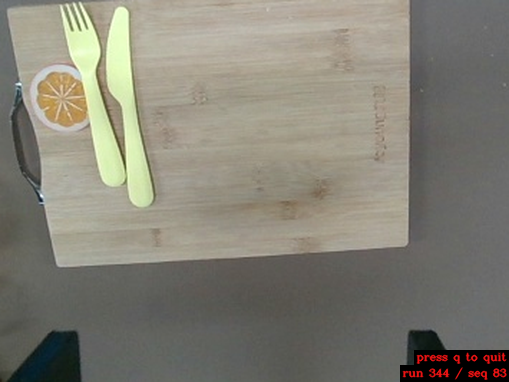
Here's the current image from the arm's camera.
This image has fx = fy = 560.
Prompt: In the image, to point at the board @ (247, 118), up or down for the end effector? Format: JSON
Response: {"result": "up"}

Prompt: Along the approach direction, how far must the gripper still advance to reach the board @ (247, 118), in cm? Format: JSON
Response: {"result_cm": 31.9}

